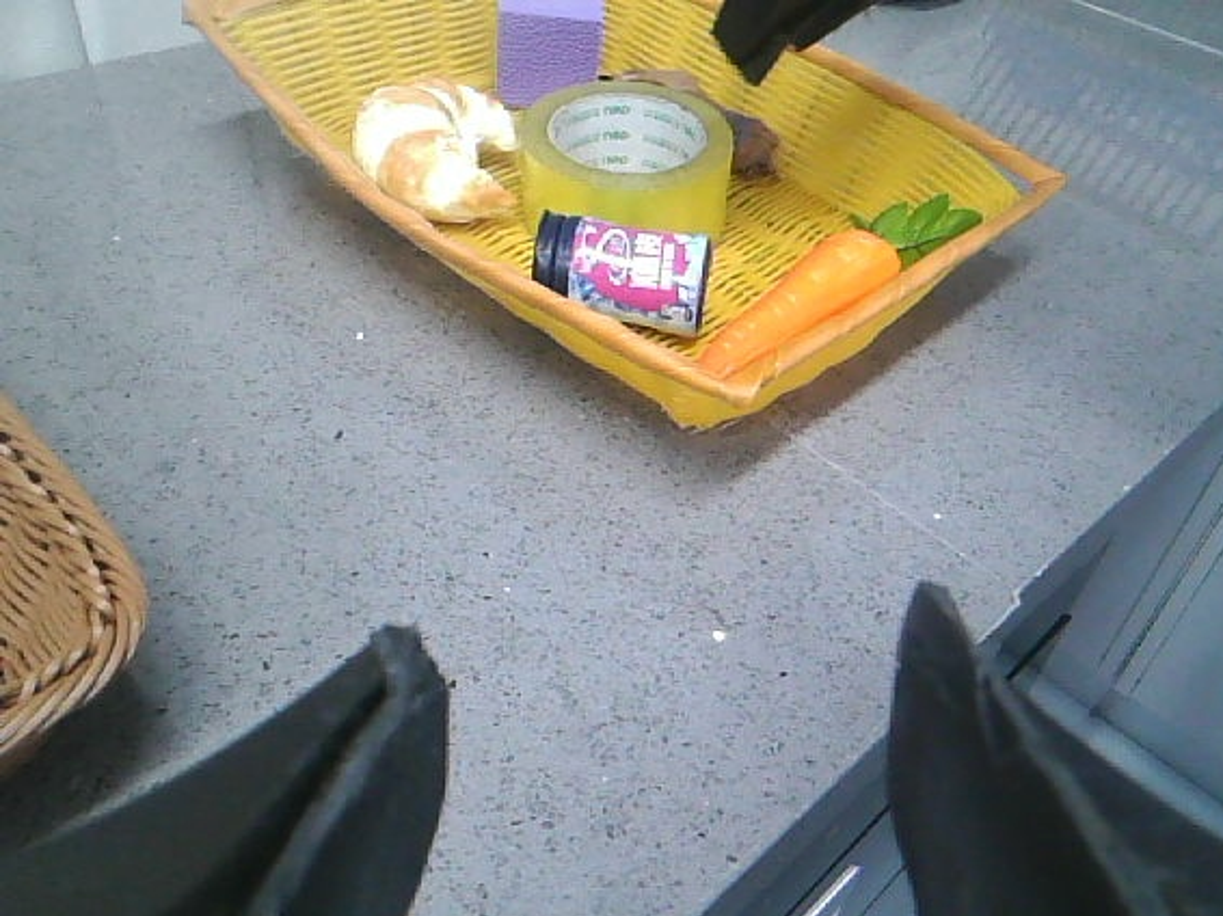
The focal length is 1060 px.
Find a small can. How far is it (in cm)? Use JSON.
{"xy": [640, 275], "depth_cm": 47.4}
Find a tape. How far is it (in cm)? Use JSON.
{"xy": [621, 152], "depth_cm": 59.1}
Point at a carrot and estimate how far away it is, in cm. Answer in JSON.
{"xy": [856, 260], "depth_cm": 50.2}
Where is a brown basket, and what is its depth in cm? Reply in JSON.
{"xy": [74, 603], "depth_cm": 30.0}
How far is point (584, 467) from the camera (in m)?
0.445
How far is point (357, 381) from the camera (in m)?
0.470
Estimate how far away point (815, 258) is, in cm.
50.3
